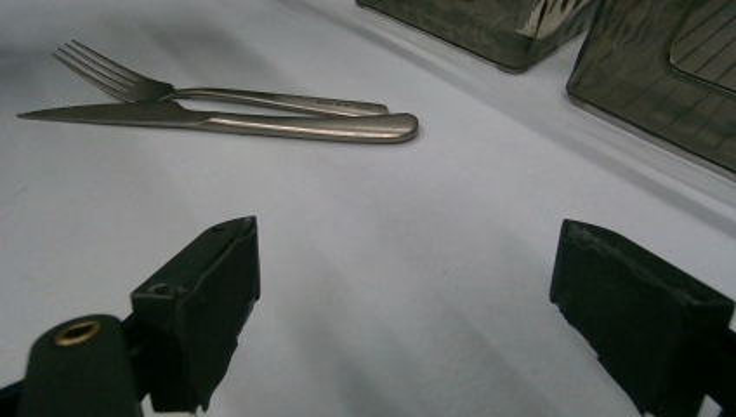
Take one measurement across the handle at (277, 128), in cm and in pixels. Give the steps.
Real size ≈ 11.2 cm
Opposite edges: (202, 128), (417, 128)
Apparent size = 417 − 202 = 215 px
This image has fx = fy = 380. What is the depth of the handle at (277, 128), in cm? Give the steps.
Distance from the camera = focal length × real size / apparent size = 380 × 11.2 / 215 = 19.8 cm
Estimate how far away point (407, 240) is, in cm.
14.7
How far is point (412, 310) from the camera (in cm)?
12.9
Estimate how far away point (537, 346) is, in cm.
11.8
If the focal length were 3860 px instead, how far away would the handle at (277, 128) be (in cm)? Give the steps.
Distance from the camera = focal length × real size / apparent size = 3860 × 11.2 / 215 = 201.1 cm
